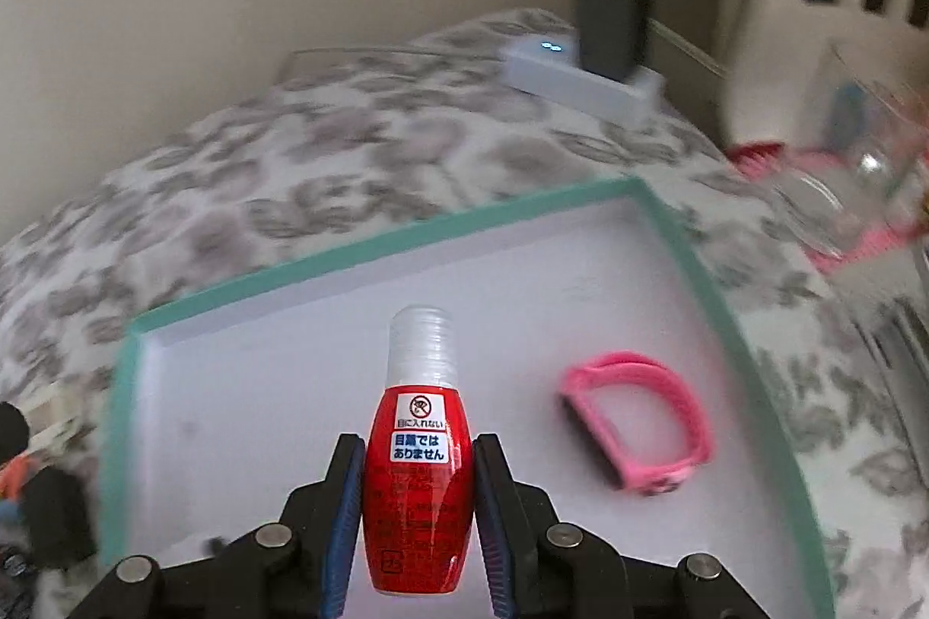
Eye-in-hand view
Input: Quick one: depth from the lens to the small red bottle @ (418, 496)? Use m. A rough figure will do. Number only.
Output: 0.10
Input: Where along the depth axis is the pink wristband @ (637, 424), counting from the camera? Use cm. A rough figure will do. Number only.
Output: 18
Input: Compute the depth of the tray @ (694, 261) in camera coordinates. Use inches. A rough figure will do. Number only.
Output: 7
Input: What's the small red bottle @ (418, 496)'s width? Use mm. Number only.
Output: 25
